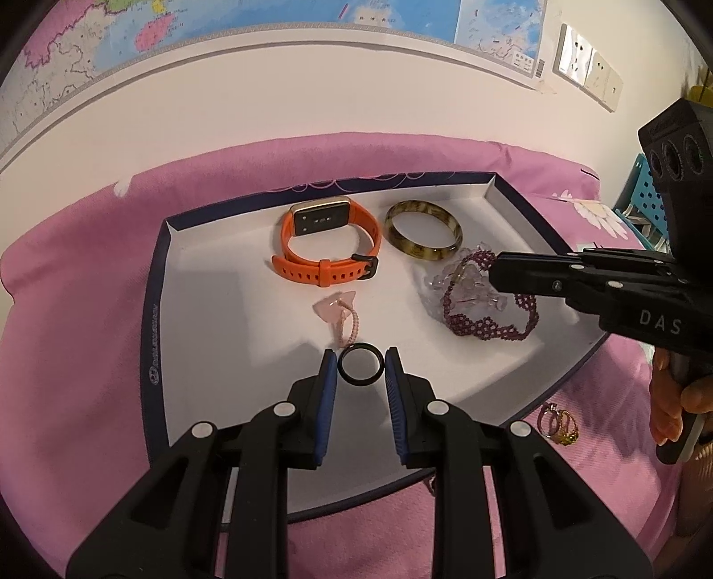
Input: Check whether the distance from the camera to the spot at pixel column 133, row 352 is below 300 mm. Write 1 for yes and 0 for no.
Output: 1
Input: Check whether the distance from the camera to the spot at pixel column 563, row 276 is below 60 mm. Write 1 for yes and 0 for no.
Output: 0
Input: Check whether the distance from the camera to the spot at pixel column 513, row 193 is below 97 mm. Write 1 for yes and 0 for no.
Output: 0
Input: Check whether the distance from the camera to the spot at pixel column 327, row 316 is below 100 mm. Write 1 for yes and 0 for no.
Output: 0
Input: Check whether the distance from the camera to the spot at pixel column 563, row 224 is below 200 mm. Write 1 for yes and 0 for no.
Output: 0
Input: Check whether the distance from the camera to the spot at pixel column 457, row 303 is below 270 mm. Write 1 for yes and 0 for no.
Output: 1
